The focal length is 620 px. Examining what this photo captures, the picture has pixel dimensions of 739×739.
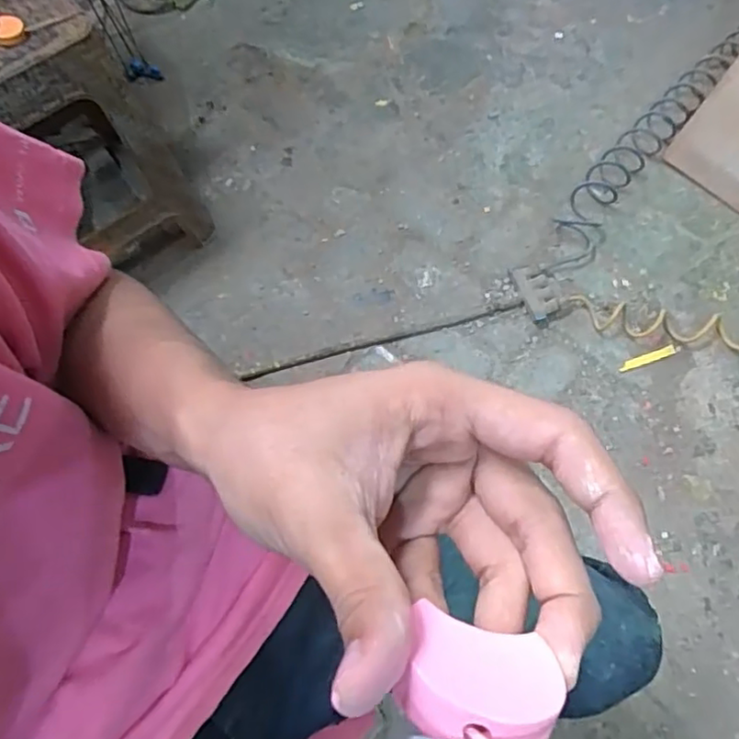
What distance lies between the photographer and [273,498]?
0.18 meters

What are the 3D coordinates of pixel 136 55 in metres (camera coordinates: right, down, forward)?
(-0.550, -0.740, 1.469)

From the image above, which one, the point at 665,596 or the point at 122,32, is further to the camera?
the point at 122,32

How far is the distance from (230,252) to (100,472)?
3.429ft

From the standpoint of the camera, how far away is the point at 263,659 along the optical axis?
1.343ft

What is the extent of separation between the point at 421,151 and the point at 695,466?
84.6 cm

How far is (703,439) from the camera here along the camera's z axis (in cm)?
111.0

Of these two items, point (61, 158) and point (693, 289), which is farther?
point (693, 289)

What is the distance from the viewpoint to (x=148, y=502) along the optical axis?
379 millimetres

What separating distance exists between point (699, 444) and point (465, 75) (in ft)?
3.15

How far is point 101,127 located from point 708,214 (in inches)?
52.18

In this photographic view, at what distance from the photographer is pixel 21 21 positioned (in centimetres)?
85.5

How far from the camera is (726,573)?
1.02 meters

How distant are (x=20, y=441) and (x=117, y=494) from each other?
0.08m

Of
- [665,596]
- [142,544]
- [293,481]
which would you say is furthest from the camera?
[665,596]

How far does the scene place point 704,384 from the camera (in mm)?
1146

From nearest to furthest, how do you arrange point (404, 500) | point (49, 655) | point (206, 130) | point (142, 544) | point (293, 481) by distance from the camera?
1. point (293, 481)
2. point (404, 500)
3. point (49, 655)
4. point (142, 544)
5. point (206, 130)

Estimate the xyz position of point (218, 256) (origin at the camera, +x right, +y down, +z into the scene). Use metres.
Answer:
(-0.320, -0.238, 1.309)

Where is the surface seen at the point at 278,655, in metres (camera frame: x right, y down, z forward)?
(-0.061, 0.191, 0.411)

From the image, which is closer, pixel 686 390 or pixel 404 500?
pixel 404 500

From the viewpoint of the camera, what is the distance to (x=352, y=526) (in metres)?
0.17

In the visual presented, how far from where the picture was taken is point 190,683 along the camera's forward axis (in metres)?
0.38

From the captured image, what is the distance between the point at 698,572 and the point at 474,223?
2.568ft
